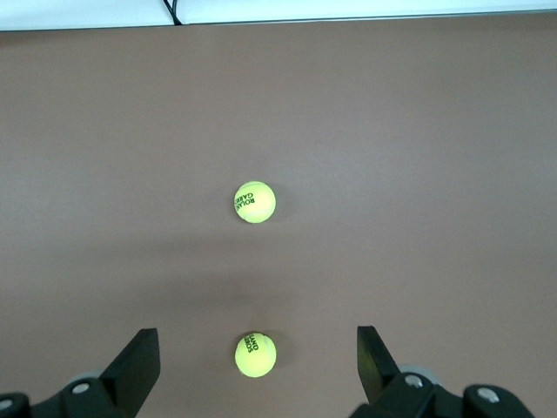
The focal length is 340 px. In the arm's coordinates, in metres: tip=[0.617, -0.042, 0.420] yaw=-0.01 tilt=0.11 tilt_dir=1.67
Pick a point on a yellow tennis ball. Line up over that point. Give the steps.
Yellow tennis ball: pixel (254, 199)
Where the gripper would land: (275, 243)
Offset right in the image ≈ -0.030 m
Offset up in the image ≈ 0.074 m
Image right, in the arm's axes = (cos(yaw), sin(yaw)) = (cos(-0.01), sin(-0.01)) = (1.000, -0.010)
Image up, in the arm's axes = (-sin(yaw), cos(yaw)) = (0.010, 1.000)
Move = offset right · image right + offset up · image up = -0.030 · (1.000, -0.010) + 0.074 · (0.010, 1.000) = (-0.029, 0.074) m
Target = tip + move = (0.617, -0.042) + (-0.029, 0.074) = (0.588, 0.032) m
Length of the move = √((-0.029)² + 0.074²) = 0.079 m
Lined up before the move (within 0.02 m)? 0.079 ≥ 0.02, so no
